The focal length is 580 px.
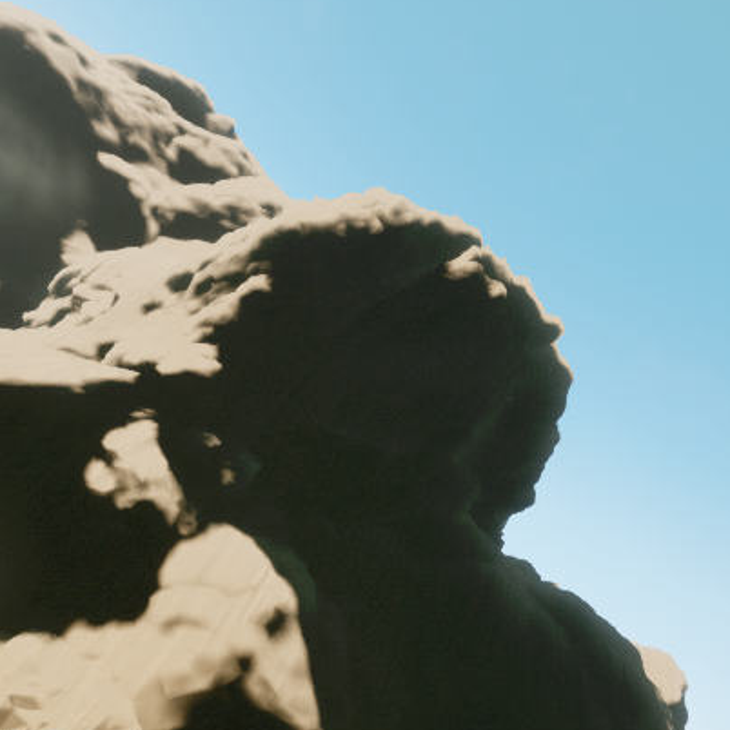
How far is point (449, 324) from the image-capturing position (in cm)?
3623

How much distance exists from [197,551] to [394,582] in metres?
14.2

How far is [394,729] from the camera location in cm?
3335

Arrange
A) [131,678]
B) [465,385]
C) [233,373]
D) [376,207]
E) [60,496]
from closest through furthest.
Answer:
[131,678], [60,496], [233,373], [376,207], [465,385]

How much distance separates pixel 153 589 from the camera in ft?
87.3

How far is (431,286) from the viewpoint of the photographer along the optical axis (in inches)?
1427

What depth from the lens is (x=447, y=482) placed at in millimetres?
41271

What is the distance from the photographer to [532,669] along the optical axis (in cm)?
3866

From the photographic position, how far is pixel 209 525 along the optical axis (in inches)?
1172

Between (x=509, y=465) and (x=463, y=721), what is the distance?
1948cm

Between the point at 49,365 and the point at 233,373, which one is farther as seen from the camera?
the point at 233,373

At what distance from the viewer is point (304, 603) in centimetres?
2927

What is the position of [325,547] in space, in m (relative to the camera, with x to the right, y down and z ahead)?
(-2.17, 10.50, 34.86)

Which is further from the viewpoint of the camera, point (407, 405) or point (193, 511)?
point (407, 405)

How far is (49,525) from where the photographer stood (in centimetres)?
2730

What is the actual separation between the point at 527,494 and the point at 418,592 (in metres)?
18.6

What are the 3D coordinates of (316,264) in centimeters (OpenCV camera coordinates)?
(-294, -639, 3619)

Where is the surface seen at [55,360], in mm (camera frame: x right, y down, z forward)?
(-15196, -321, 29462)

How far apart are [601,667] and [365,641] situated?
19397 mm

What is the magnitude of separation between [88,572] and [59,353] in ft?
40.7

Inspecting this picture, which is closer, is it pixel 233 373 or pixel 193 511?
pixel 193 511

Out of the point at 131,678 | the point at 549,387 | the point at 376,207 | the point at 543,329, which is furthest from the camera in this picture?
the point at 549,387

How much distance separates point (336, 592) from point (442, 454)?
12.1 meters
